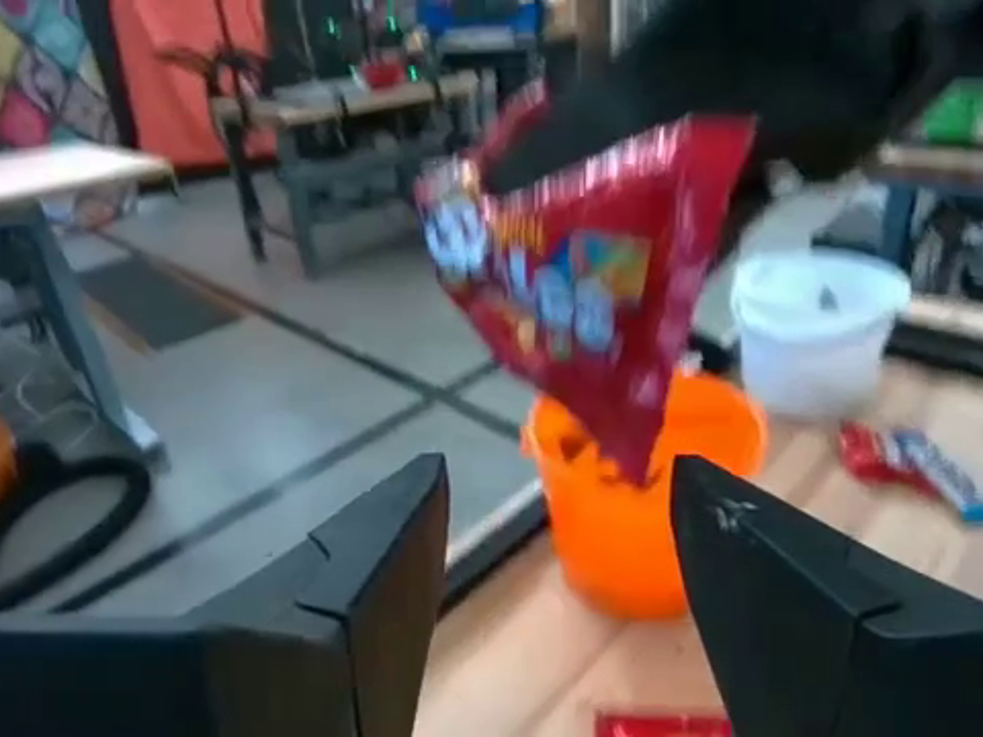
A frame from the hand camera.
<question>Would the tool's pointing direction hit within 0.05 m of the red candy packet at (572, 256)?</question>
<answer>Yes</answer>
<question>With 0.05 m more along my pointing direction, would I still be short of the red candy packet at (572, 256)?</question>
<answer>No</answer>
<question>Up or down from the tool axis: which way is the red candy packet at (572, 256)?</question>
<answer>Up</answer>
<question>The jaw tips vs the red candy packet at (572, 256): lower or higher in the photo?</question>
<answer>Lower</answer>
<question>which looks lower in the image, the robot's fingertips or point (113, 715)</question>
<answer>Point (113, 715)</answer>
